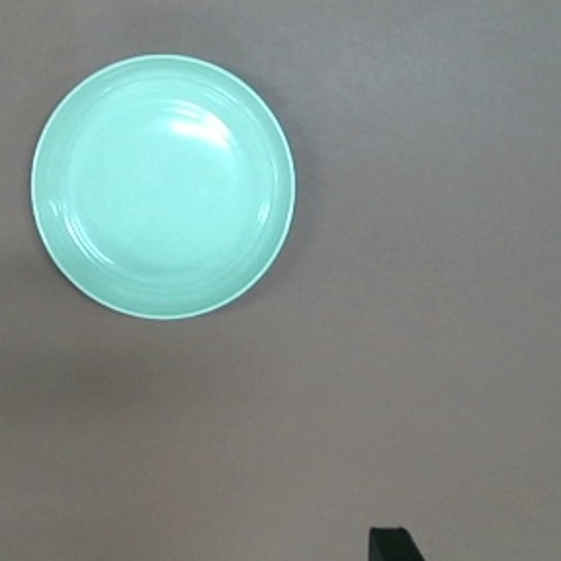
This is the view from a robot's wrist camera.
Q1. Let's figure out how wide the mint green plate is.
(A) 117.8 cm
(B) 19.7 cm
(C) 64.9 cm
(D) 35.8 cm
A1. B

